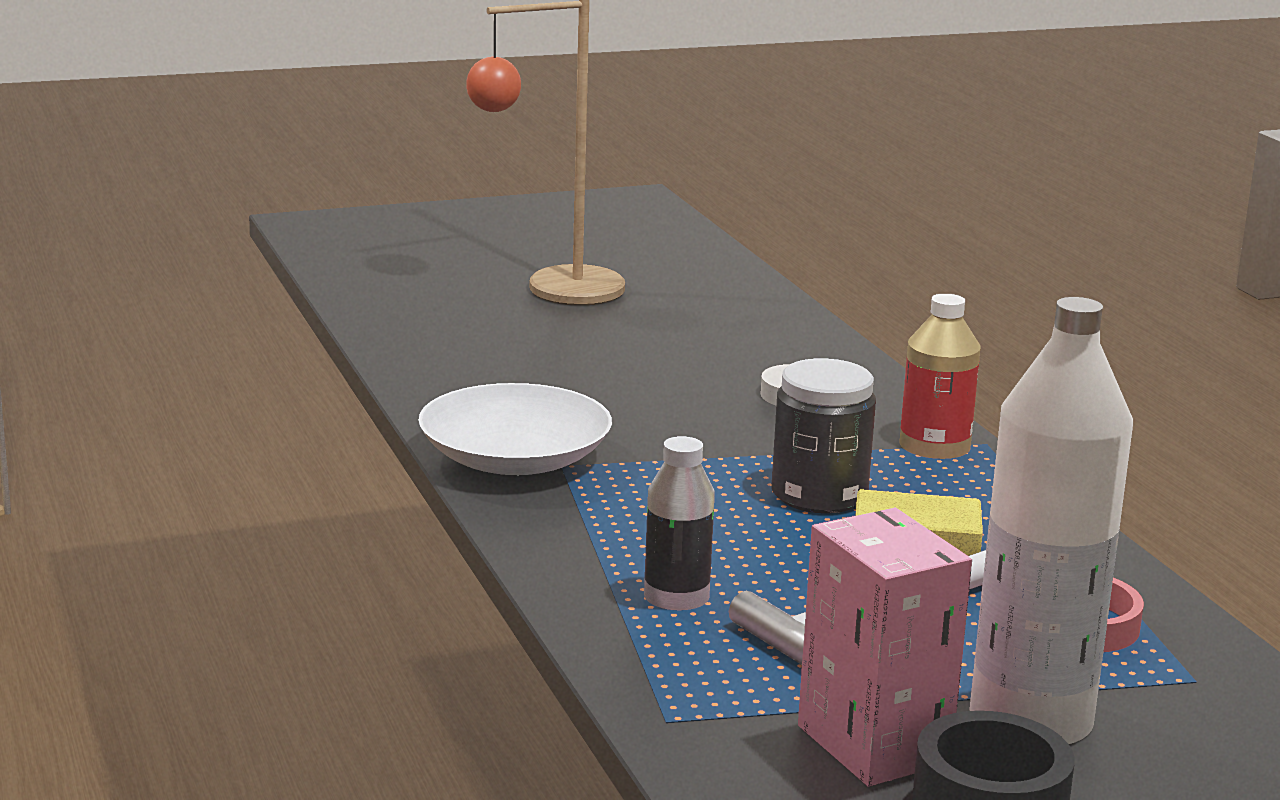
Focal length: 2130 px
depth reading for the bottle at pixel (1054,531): 142 cm
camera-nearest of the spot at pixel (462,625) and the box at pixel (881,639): The box at pixel (881,639)
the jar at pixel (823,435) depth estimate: 179 cm
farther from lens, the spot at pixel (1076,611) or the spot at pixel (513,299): The spot at pixel (513,299)
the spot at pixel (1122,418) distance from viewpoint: 141 cm
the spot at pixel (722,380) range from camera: 211 cm
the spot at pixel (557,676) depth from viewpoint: 157 cm
